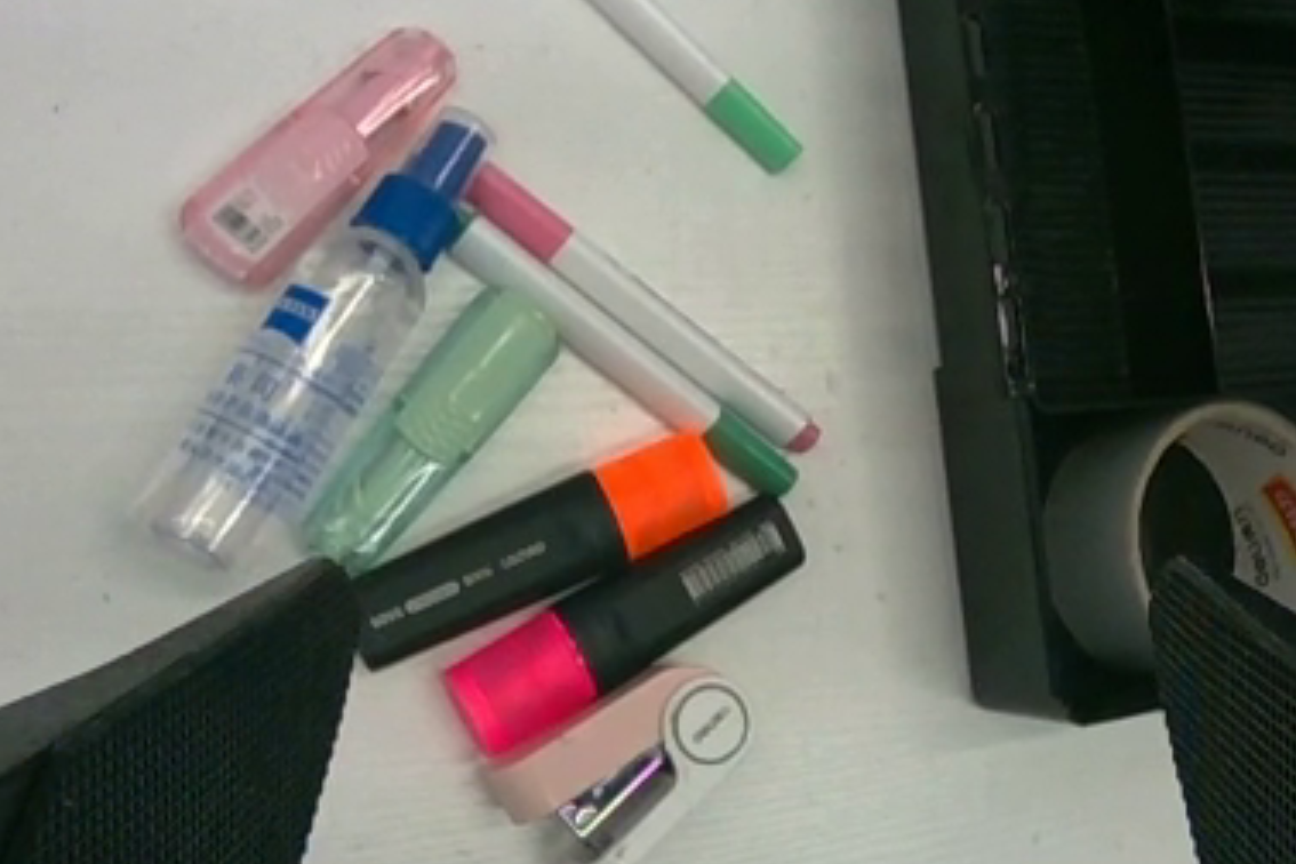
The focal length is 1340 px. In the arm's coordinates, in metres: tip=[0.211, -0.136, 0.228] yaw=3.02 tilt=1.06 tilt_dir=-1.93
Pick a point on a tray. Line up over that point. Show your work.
Tray: pixel (972, 389)
Going straight down, the gripper lands at: (430, 658)
Error right in the picture ≈ 0.150 m
Error up in the picture ≈ 0.079 m
Picture right, in the arm's axes = (cos(yaw), sin(yaw)) = (cos(3.02), sin(3.02)) = (-0.993, 0.121)
Picture up, in the arm's axes = (-sin(yaw), cos(yaw)) = (-0.121, -0.993)
Move = error right × picture right + error up × picture up = 0.150 × (-0.993, 0.121) + 0.079 × (-0.121, -0.993) = (-0.159, -0.060) m
Target = tip + move = (0.211, -0.136) + (-0.159, -0.060) = (0.052, -0.196) m
Length of the move = √((-0.159)² + (-0.060)²) = 0.170 m
Already lined up (within 0.02 m)? 0.170 ≥ 0.02, so no
